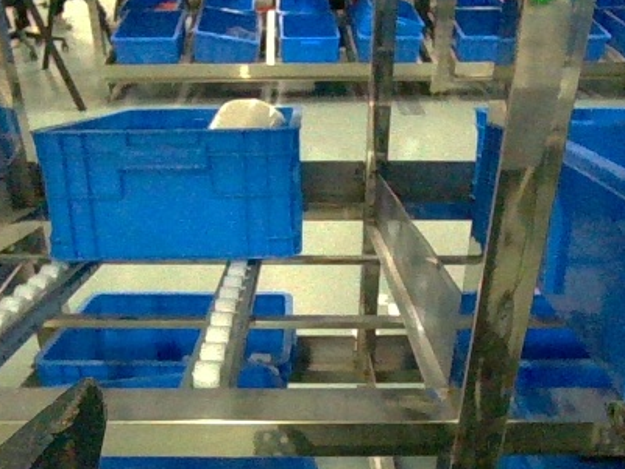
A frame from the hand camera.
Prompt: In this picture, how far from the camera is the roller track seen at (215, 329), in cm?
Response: Somewhere near 61.6 cm.

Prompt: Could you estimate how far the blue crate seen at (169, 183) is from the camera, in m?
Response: I'd say 0.757 m.

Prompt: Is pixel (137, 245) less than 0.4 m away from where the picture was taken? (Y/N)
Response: N

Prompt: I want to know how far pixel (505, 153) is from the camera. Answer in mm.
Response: The camera is 371 mm from pixel (505, 153).

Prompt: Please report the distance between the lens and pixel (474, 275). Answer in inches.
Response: Close to 17.2 in.

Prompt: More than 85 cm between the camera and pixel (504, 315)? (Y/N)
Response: N

